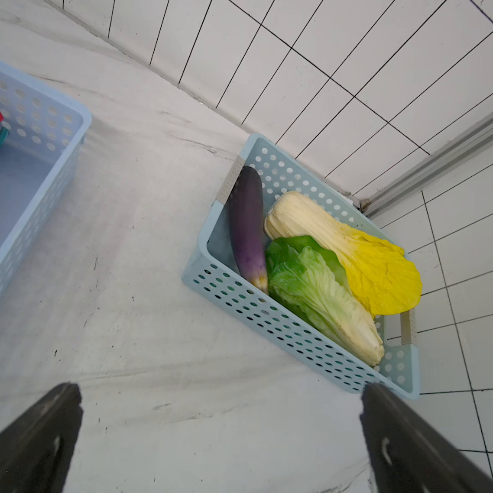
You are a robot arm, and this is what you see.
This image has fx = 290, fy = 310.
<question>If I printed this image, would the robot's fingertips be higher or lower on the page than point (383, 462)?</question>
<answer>Higher.</answer>
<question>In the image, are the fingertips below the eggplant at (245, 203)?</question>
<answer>Yes.</answer>
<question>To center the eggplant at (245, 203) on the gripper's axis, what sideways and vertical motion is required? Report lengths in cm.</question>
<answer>Right 2.9 cm; down 4.7 cm.</answer>
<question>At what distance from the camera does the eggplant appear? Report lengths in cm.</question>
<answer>37.4 cm.</answer>
